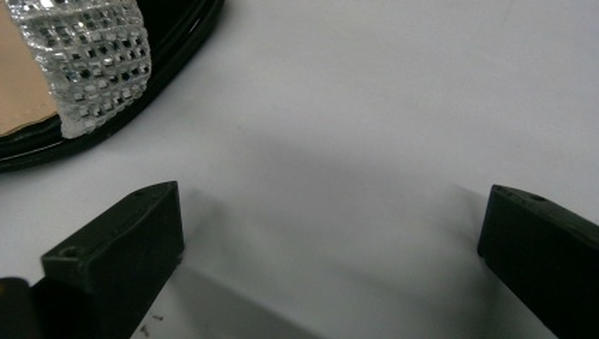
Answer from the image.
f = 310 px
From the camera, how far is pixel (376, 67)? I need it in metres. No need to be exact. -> Approx. 0.13 metres.
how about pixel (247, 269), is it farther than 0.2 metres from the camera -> No.
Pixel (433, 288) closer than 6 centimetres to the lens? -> No.
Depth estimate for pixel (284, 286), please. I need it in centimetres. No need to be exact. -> Approx. 9 centimetres.
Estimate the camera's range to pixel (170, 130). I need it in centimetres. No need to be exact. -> Approx. 12 centimetres.
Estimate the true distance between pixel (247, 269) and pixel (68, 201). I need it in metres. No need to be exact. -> Approx. 0.07 metres.
